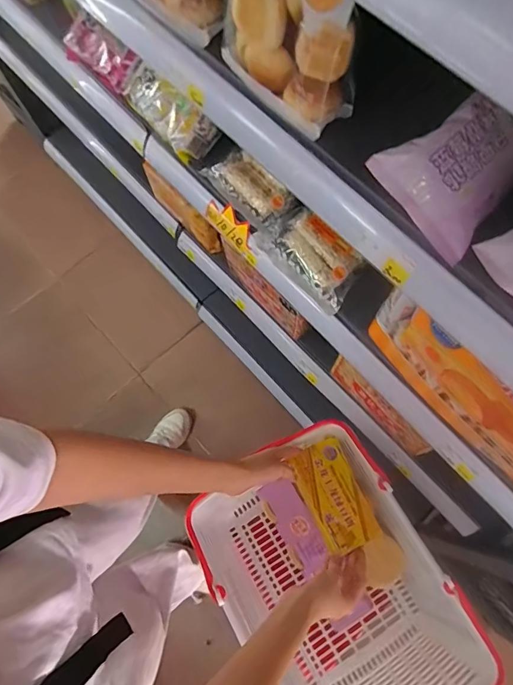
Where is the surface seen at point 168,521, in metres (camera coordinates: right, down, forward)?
(-0.257, 0.529, 1.242)

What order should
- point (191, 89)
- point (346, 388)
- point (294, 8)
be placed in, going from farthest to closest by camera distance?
1. point (346, 388)
2. point (191, 89)
3. point (294, 8)

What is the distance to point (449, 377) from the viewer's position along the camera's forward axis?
1.568 ft

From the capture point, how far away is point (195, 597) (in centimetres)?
109.6

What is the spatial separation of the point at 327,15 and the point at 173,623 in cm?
122.9

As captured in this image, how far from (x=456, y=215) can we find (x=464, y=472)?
0.373 meters

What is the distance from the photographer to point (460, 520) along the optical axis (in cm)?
73.4

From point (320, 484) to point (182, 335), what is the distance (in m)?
0.844

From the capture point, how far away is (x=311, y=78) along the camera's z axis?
0.374 metres

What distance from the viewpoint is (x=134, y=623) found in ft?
2.324

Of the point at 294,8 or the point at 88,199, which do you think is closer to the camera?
the point at 294,8

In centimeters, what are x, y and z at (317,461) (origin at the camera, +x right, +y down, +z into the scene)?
(9.8, 19.1, 66.2)

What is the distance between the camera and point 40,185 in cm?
152.4

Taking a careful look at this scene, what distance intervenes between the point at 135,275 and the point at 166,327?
0.243 m

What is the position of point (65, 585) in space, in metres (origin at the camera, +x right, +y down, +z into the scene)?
(-0.216, 0.278, 0.482)

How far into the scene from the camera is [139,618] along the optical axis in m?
0.735

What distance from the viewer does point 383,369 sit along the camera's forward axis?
67.2cm

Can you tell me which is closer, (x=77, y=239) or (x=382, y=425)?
(x=382, y=425)

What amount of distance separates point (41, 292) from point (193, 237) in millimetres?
774

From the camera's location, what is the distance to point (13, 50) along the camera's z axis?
110.7cm

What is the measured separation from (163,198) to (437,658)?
3.234 ft

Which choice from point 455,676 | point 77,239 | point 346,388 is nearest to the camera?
point 455,676
